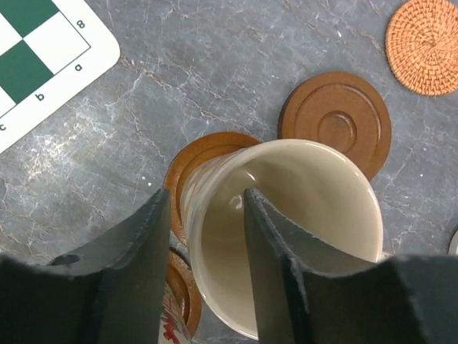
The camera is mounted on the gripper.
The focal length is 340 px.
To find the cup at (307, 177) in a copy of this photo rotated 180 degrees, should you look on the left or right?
Left.
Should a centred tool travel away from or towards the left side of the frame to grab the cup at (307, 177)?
Away from.
